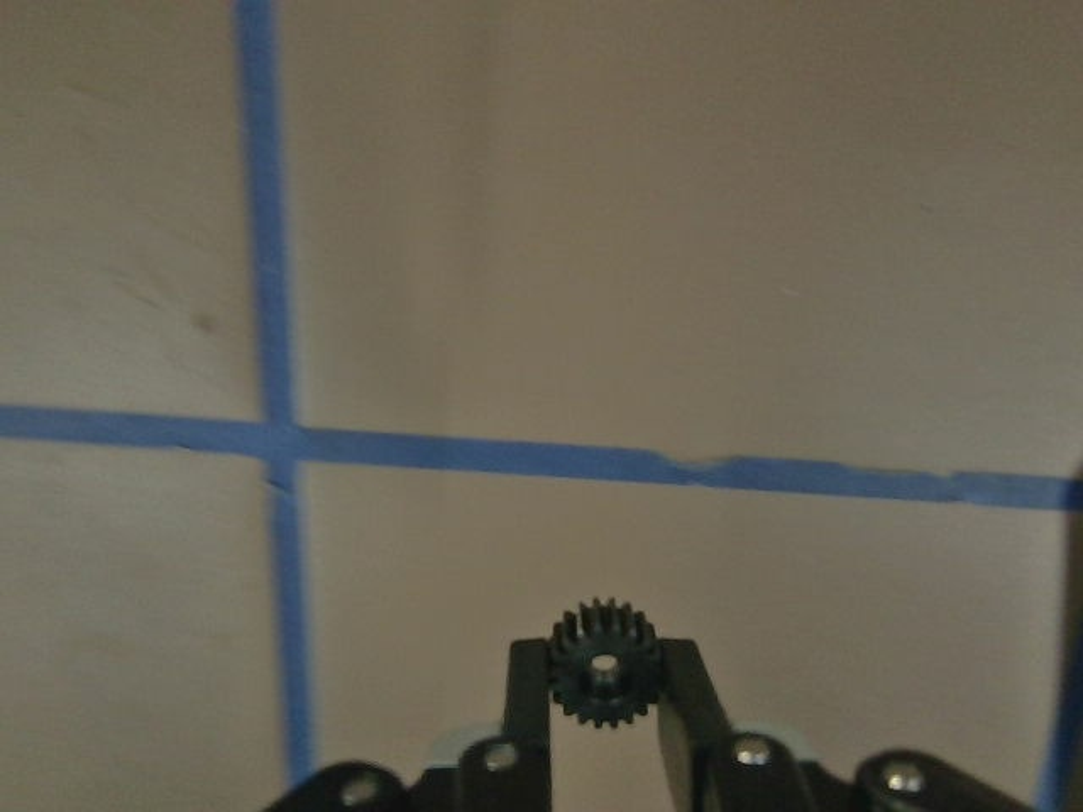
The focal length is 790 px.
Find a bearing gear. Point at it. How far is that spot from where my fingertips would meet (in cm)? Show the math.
Where the fingertips would meet: pixel (602, 689), depth ≈ 16.0 cm
Bearing gear: pixel (603, 647), depth ≈ 14.0 cm
Forward = object depth − fingertip depth = 14.0 − 16.0 = -2.0 cm
Right of the fingertips ≈ -0.1 cm
Down from the fingertips ≈ -1.5 cm
Distance = √(forward² + right² + down²) = √((-2.0)² + (-0.1)² + (-1.5)²) = 2.5 cm
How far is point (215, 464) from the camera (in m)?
0.223
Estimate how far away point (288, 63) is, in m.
0.194
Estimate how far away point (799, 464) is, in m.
0.221
